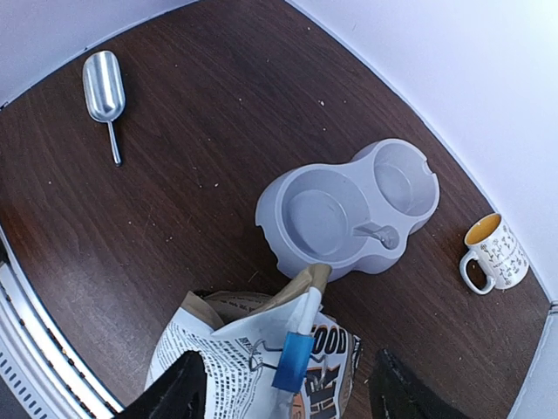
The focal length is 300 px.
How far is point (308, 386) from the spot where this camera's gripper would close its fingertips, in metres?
0.08

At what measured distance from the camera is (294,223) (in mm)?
392

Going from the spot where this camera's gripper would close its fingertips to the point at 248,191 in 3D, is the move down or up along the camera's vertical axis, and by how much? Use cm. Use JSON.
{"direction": "up", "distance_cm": 7.6}

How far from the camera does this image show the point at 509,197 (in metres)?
0.52

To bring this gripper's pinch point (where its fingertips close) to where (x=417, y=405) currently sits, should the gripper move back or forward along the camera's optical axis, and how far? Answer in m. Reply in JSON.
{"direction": "back", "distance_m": 0.035}

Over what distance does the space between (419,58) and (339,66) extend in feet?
0.54

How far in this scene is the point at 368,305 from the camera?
0.39 m

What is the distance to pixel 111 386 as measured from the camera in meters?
0.27

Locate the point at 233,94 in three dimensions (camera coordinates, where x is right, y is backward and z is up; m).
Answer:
(-0.080, -0.445, 0.180)

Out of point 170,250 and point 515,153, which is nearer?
point 170,250

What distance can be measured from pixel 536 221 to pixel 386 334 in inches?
17.72

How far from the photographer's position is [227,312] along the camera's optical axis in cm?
16.4

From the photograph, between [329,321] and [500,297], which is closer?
[329,321]

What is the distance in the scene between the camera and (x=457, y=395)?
0.38 m

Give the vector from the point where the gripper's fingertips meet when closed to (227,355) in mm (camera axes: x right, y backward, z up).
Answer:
(-30, -42, -20)

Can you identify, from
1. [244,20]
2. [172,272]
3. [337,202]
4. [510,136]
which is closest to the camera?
[172,272]

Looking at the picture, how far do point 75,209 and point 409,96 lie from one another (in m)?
0.64

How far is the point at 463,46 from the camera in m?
0.41

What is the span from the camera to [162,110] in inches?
15.94

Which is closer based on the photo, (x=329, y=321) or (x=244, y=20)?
(x=329, y=321)

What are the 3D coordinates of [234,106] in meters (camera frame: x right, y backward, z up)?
(-0.077, -0.438, 0.156)

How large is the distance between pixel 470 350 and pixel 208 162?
541 mm

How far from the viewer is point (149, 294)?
1.062 feet

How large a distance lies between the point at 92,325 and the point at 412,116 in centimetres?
64.8

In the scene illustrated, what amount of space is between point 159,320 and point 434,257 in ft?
1.41

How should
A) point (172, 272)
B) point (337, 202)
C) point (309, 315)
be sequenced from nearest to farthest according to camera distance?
point (309, 315)
point (172, 272)
point (337, 202)

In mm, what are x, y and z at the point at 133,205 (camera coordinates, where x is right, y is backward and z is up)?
(-194, -352, 2)
